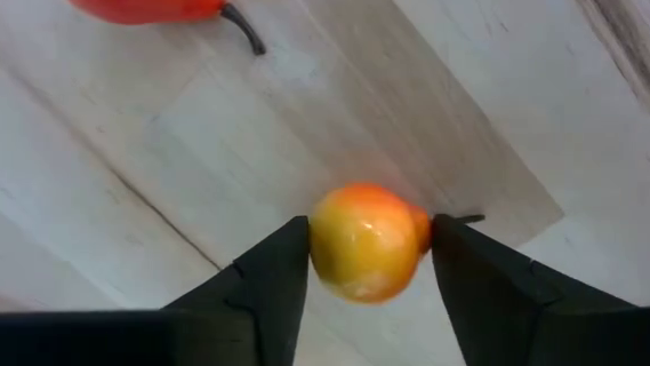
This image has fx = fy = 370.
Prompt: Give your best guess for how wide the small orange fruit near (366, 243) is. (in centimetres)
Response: 3.1 centimetres

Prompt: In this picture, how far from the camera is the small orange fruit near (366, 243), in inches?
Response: 3.6 inches

